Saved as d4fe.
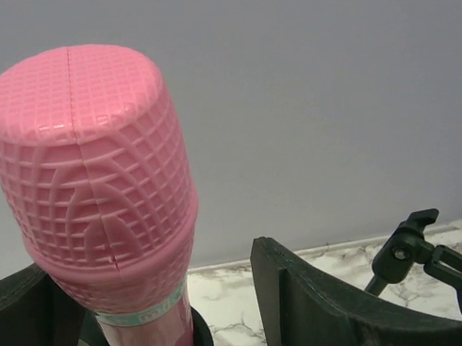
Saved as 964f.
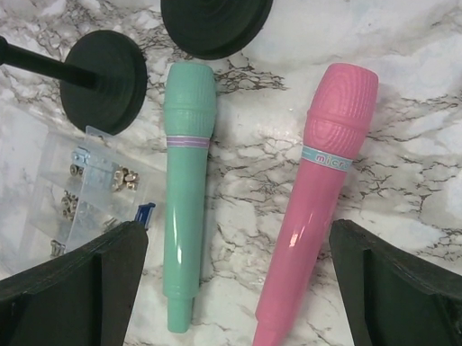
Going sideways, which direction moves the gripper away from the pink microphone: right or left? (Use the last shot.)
left
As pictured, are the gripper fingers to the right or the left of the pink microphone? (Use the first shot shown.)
right
